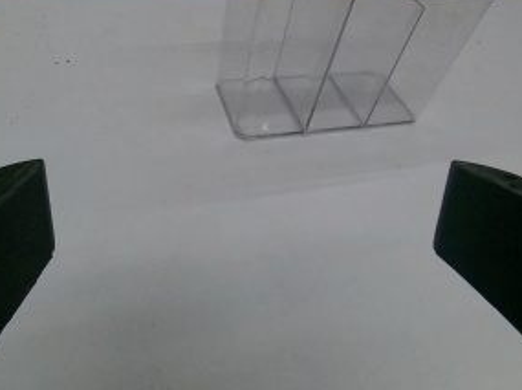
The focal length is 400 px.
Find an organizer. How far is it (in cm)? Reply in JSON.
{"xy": [350, 22], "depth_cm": 19.6}
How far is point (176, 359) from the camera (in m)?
0.147
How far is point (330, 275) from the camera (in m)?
0.179
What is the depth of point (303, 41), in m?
0.197
